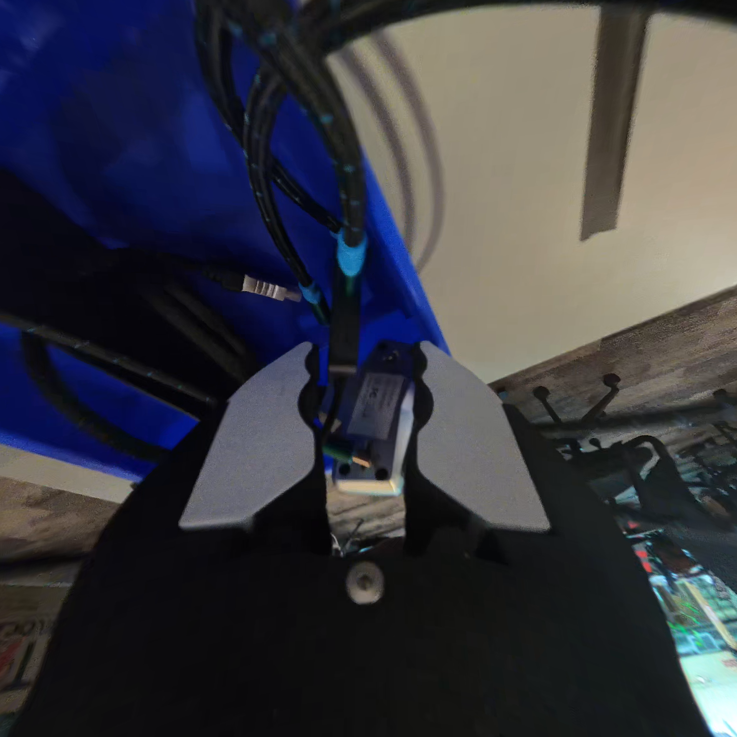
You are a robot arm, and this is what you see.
the surface at x=14, y=610 distance from lens (inches)	93.7
depth order the surface at x=699, y=648 vs the surface at x=256, y=182 - farther	surface at x=699, y=648
the surface at x=47, y=370 distance from lens (inches)	4.9
the surface at x=280, y=486 distance from viewpoint (inches)	2.7
the surface at x=65, y=569 behind the surface at x=106, y=435 (depth) (inches)	92.3
